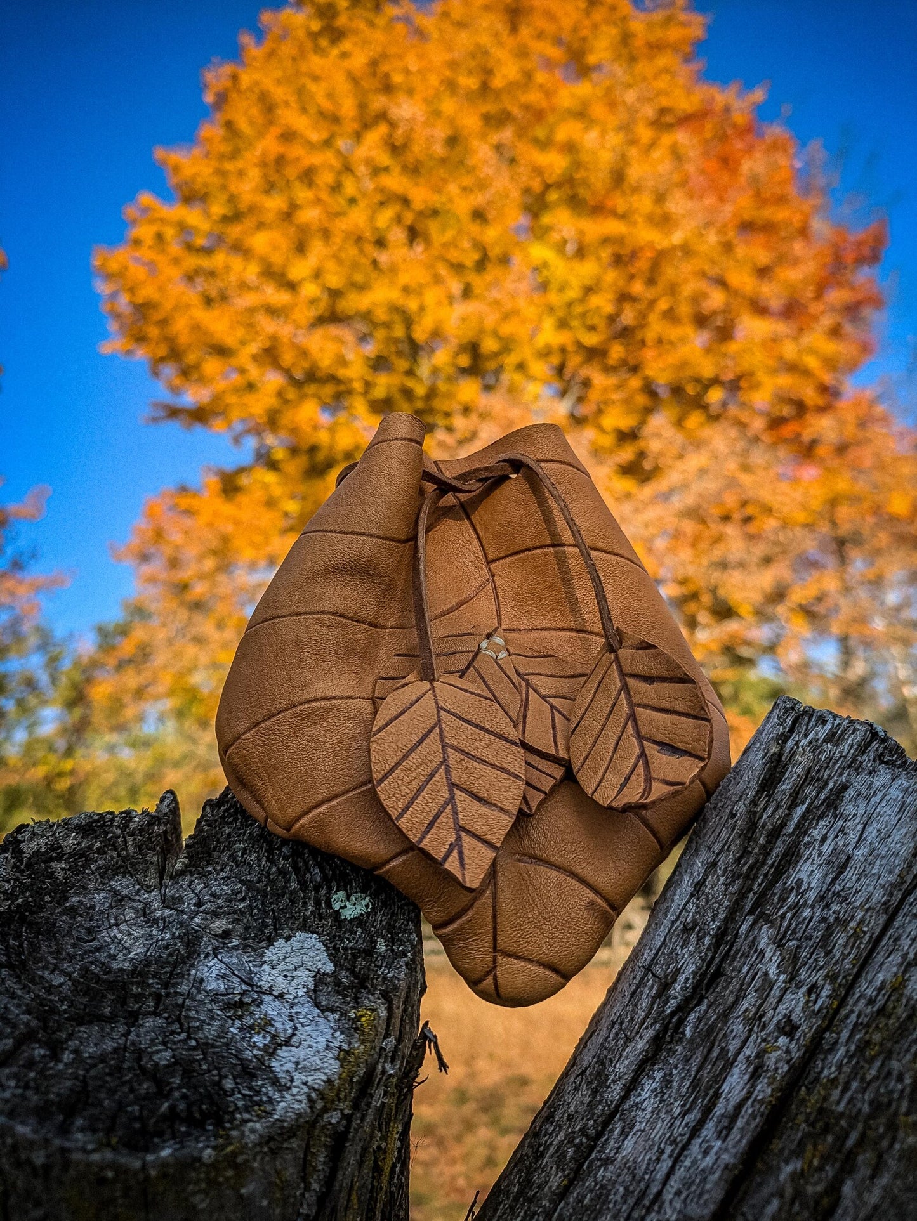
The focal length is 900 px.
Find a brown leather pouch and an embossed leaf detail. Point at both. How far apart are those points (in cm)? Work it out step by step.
Brown leather pouch: at (475, 703), depth ≈ 23.0 cm
Embossed leaf detail: at (448, 770), depth ≈ 22.0 cm
Gap across the image ≈ 1.7 cm
Depth gap = 23.0 - 22.0 = 1.0 cm
Straight-line distance = √(gap across the image² + depth gap²) = √(1.7² + 1.0²) = 2.0 cm
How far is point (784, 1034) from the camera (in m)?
0.20
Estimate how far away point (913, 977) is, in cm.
18.9
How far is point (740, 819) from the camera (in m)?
0.23
